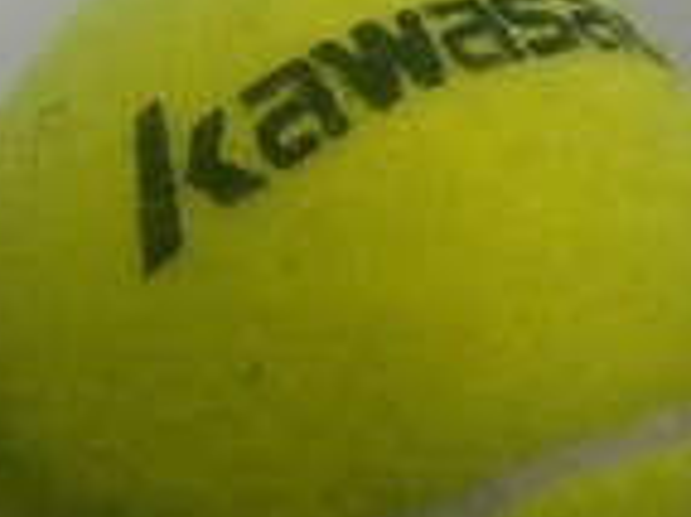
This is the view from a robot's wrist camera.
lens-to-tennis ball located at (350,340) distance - 62 millimetres.
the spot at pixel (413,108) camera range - 66 millimetres.
